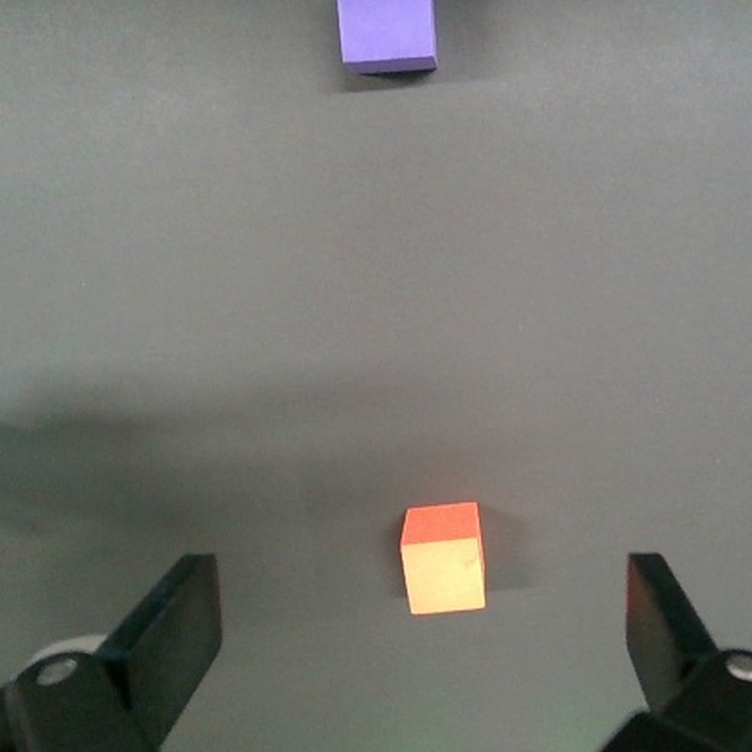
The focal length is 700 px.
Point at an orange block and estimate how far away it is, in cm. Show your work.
Position in the image: (444, 568)
Edge pixels: (437, 507), (448, 610)
Size in pixels = sqrt((448 - 437)^2 + (610 - 507)^2) = 104 px
Actual size ≈ 8.1 cm
Depth = focal length * actual size / size in pixels = 700 * 8.1 / 104 = 54.5 cm
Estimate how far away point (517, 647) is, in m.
0.615
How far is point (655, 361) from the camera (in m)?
0.556
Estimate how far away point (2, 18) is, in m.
0.509
